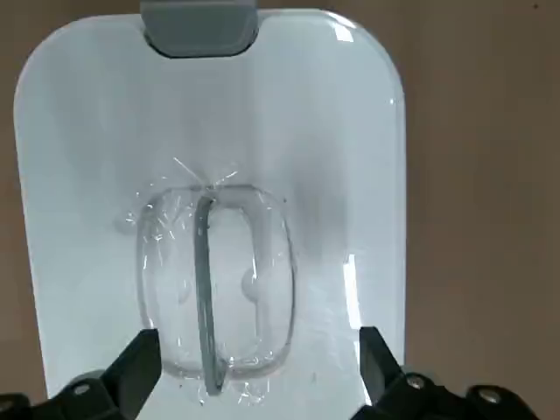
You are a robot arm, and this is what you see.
What is the depth value of pixel column 421, row 260?
(a) 0.62 metres (b) 0.21 metres (c) 0.36 metres (d) 1.07 metres
(b)
In this picture, how far from the camera is pixel column 142, row 314?
(a) 0.21 metres (b) 0.36 metres
(a)
What distance is pixel column 292, row 150 from the camera at?
(a) 0.20 metres (b) 0.12 metres
(a)
depth of pixel column 136, row 214
(a) 0.38 metres (b) 1.36 metres (c) 0.20 metres (d) 0.72 metres
(c)
Let me know the depth of pixel column 38, row 239.
(a) 0.13 metres (b) 0.20 metres (c) 0.31 metres (d) 0.09 metres
(b)
How far off is pixel column 94, row 226 from pixel column 38, row 239?
(a) 0.03 metres (b) 0.05 metres
(a)
please estimate depth for pixel column 94, row 226
(a) 0.20 metres (b) 0.38 metres
(a)
